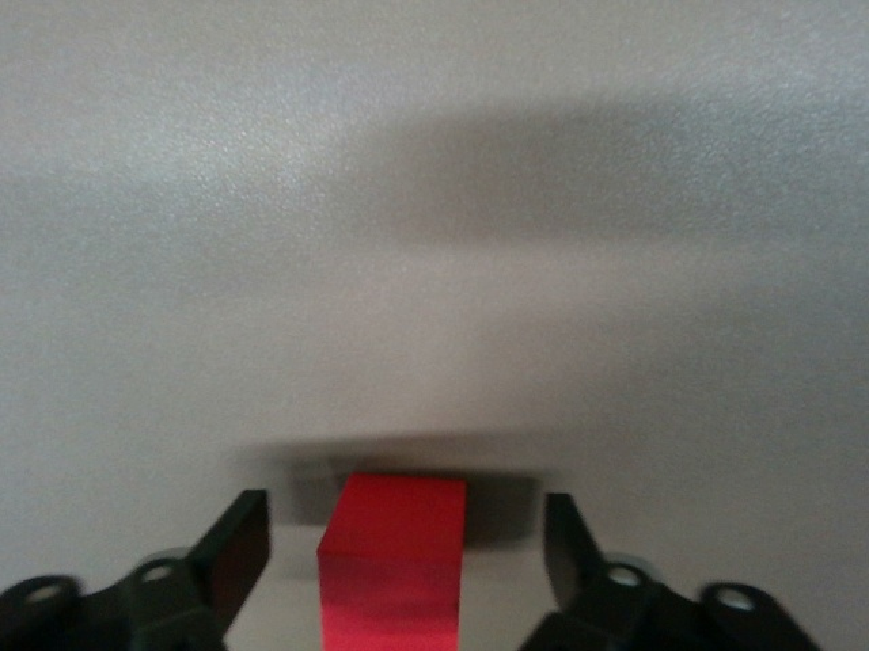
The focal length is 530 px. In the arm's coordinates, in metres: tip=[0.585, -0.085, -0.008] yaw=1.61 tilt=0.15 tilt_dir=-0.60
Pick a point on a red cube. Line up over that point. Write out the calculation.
Red cube: at (391, 560)
Where the gripper would land: (405, 529)
Gap right in the picture ≈ 0.004 m
Gap up in the picture ≈ 0.021 m, ignoring height (the point only appears below the landing spot because of the viewpoint)
Picture right, in the arm's axes = (cos(yaw), sin(yaw)) = (cos(1.61), sin(1.61)) = (-0.039, 0.999)
Picture up, in the arm's axes = (-sin(yaw), cos(yaw)) = (-0.999, -0.039)
Move = gap right × picture right + gap up × picture up = 0.004 × (-0.039, 0.999) + 0.021 × (-0.999, -0.039) = (-0.021, 0.003) m
New position = tip + move = (0.585, -0.085) + (-0.021, 0.003) = (0.564, -0.082) m
Length of the move = √((-0.021)² + 0.003²) = 0.021 m
Already lined up (within 0.02 m)? 0.021 ≥ 0.02, so no
